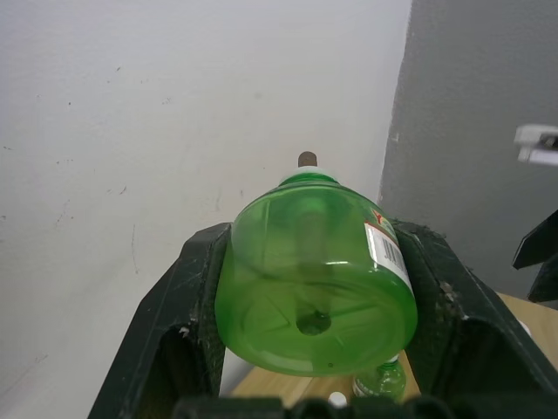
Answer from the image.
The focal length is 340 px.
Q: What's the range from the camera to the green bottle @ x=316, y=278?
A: 6.8 centimetres
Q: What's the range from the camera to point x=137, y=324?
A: 6.3 centimetres
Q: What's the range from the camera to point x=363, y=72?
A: 44.1 centimetres
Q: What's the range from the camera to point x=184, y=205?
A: 23.2 centimetres
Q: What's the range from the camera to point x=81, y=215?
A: 17.2 centimetres
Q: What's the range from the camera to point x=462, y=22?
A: 50.0 centimetres
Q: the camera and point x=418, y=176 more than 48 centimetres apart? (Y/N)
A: Y
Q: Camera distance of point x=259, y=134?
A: 28.6 centimetres
